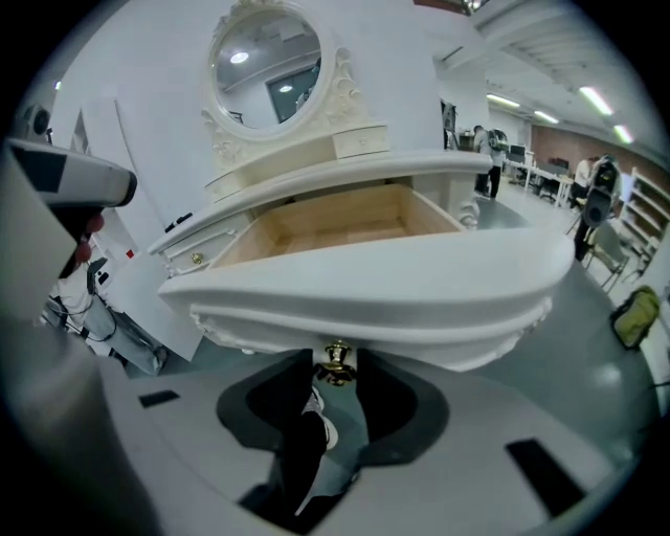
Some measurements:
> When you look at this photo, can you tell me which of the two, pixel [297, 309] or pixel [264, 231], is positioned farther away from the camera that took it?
pixel [264, 231]
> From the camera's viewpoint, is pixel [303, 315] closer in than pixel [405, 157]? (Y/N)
Y
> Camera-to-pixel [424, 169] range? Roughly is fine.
approx. 8in
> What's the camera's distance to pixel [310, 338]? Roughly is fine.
approx. 4in
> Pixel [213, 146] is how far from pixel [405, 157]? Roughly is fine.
approx. 31in
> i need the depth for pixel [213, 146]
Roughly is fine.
approx. 18in
